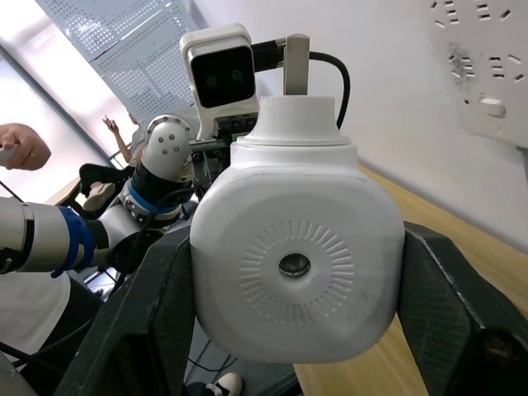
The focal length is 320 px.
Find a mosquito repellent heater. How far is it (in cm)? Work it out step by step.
Position in the image: (296, 261)
Opposite edges: (297, 96), (297, 362)
Size in pixels = 362 - 96 = 266 px
True size ≈ 7.2 cm
Depth = focal length * true size / size in pixels = 320 * 7.2 / 266 = 8.7 cm
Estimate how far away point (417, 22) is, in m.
0.290
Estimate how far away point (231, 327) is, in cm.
8.7
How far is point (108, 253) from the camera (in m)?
0.351
